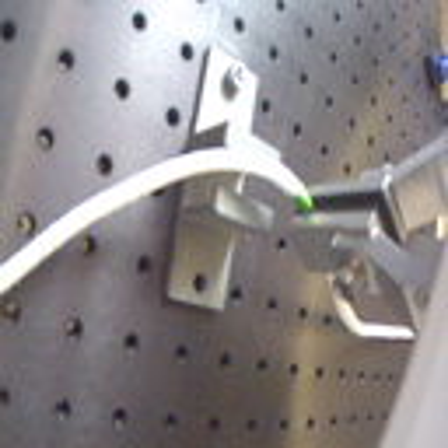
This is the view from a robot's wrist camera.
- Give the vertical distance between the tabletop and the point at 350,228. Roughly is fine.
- 7 cm
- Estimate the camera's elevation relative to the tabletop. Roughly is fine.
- 14 cm
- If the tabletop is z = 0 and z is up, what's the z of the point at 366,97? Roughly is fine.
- 0 cm
